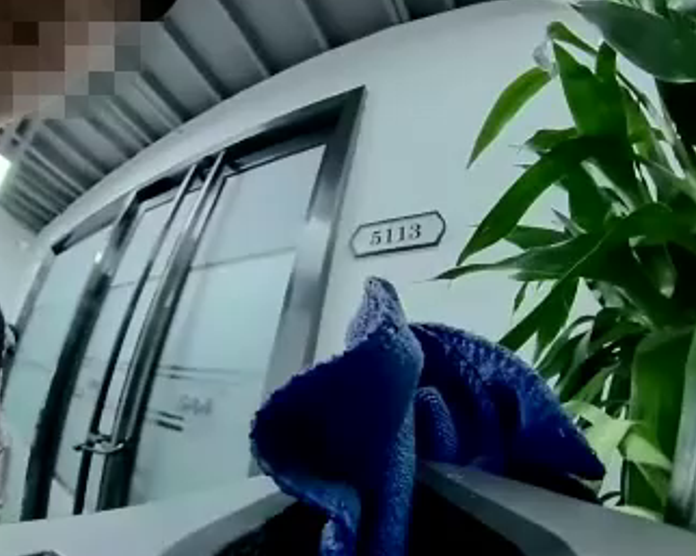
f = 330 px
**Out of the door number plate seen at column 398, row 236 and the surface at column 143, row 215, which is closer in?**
The door number plate seen at column 398, row 236.

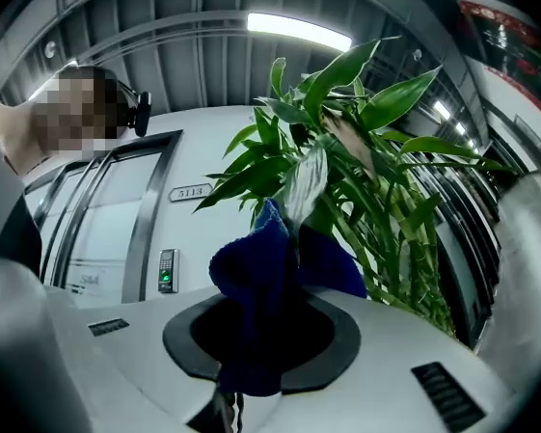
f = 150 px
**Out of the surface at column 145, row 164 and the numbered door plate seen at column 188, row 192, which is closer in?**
The numbered door plate seen at column 188, row 192.

